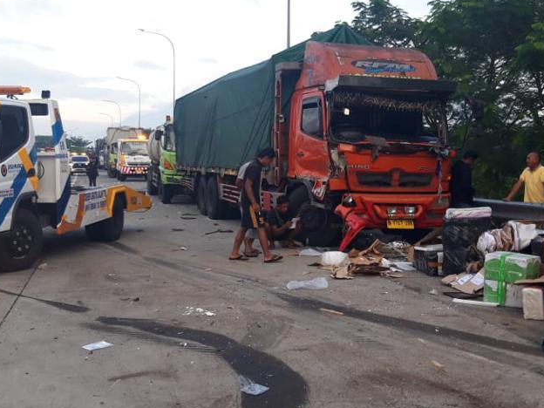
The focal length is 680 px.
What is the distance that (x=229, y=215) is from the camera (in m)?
16.9

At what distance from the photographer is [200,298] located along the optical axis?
7713 millimetres

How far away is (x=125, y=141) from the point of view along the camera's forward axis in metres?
37.2

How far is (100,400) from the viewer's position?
4.61 m

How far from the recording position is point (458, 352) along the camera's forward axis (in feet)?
18.4

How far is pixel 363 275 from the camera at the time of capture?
29.7ft

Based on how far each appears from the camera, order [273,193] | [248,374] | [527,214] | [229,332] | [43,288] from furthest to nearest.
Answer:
[273,193] > [527,214] > [43,288] > [229,332] > [248,374]

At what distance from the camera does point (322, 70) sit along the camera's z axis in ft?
35.9

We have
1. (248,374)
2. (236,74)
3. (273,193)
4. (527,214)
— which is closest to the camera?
(248,374)

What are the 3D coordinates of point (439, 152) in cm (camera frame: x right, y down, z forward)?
(261, -81, 1054)

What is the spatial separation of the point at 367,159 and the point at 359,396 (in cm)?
598

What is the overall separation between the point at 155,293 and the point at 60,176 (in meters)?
3.30

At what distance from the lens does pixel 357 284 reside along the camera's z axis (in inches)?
333

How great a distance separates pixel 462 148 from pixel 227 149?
507 centimetres

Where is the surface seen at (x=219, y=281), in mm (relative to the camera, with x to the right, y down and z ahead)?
(-667, 981, 8762)

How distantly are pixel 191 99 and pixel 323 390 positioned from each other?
15.4 m

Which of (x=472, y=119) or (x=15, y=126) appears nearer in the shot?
(x=15, y=126)

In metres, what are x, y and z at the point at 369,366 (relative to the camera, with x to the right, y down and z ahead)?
(0.75, 1.25, 5.26)

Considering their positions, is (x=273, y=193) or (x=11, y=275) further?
(x=273, y=193)

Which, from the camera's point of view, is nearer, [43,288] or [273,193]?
[43,288]

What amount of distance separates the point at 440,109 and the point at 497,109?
11.6ft

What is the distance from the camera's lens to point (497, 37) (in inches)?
553

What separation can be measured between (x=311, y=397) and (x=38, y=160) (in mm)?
6858
